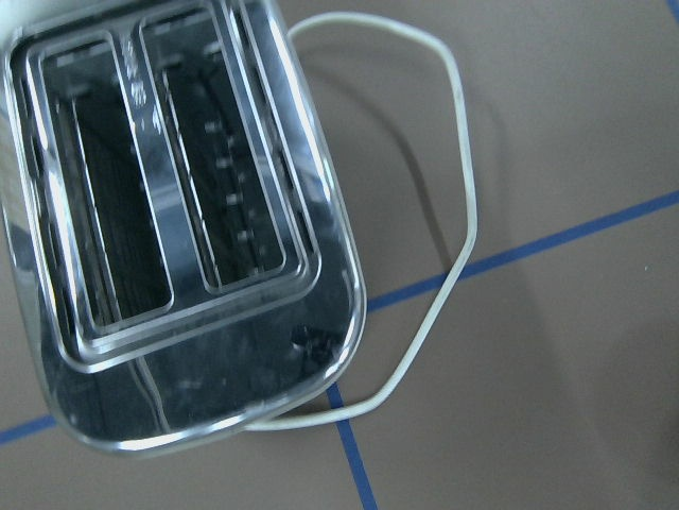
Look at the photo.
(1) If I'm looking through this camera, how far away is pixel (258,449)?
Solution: Roughly 40.1 centimeters.
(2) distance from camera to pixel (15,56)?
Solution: It's 28.0 centimeters away.
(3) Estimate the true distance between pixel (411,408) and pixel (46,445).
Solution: Just about 30.8 centimeters.
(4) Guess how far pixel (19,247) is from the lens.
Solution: I'd say 25.6 centimeters.
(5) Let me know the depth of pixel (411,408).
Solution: Roughly 40.2 centimeters from the viewpoint.
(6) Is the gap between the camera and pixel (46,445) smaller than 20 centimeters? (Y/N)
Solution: N
